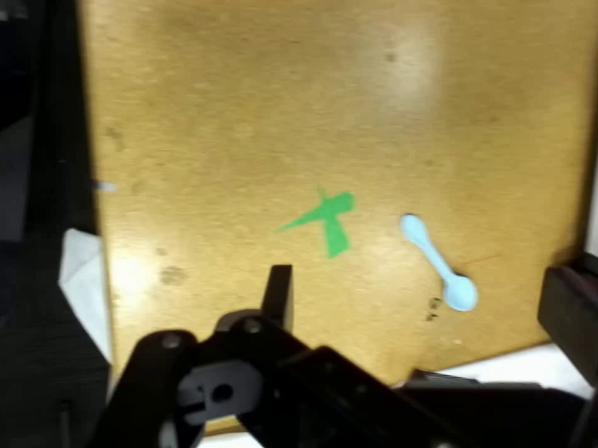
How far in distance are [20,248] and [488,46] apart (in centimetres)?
92.8

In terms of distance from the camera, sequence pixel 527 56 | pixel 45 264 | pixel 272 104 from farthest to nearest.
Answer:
pixel 45 264 → pixel 527 56 → pixel 272 104

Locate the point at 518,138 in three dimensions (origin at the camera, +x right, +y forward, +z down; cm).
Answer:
(21.3, 42.9, -8.3)

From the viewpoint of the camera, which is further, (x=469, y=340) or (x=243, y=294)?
(x=469, y=340)

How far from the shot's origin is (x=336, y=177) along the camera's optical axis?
391mm

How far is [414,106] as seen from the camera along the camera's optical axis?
1.270 feet

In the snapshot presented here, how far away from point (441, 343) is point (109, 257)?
13.82 inches

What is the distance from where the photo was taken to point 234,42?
33.1 centimetres

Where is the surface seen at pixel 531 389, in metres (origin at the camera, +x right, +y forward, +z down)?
(0.049, 0.093, 0.035)

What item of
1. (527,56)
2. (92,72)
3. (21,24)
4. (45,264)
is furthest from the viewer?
(45,264)

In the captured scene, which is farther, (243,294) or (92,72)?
(243,294)

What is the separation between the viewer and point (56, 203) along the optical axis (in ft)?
3.06

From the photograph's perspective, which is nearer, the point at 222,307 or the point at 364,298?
the point at 222,307

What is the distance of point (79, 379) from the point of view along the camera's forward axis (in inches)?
43.01

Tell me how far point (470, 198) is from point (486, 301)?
133 mm

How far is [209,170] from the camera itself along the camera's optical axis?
360 mm

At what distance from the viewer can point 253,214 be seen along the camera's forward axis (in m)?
0.38

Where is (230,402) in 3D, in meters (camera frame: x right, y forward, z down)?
(-0.017, 0.117, 0.045)

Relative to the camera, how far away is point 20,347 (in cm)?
102.6

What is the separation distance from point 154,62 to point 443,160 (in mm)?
255

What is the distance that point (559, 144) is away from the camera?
0.45 meters

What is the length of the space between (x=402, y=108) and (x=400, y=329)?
230mm

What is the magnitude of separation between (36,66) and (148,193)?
2.131ft
